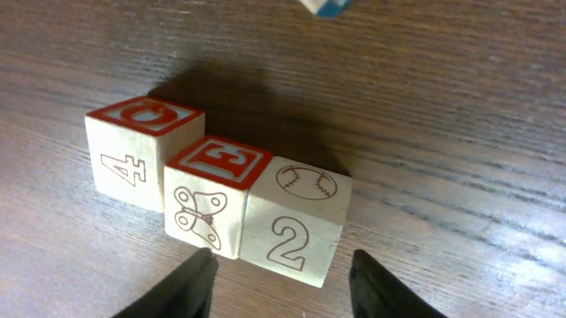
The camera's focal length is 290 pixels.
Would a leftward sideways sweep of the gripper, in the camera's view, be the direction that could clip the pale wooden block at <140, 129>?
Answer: Yes.
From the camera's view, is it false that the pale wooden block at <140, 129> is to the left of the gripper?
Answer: No.
